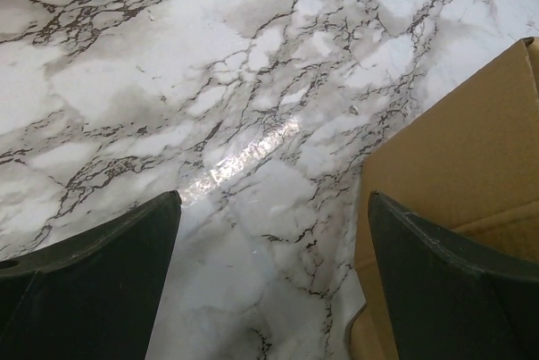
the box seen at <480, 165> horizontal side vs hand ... right
